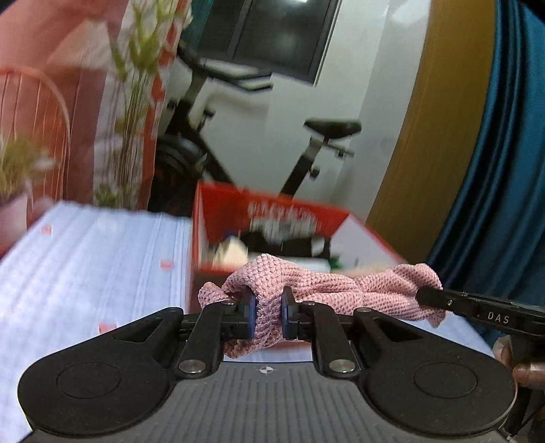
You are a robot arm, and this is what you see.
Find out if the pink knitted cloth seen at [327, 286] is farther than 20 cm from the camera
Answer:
no
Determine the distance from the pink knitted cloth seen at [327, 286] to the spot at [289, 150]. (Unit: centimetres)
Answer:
roughly 124.2 cm
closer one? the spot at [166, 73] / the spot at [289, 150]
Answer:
the spot at [166, 73]
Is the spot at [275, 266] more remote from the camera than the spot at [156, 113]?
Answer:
no
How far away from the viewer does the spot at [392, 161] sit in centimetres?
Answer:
roughly 76.5 cm
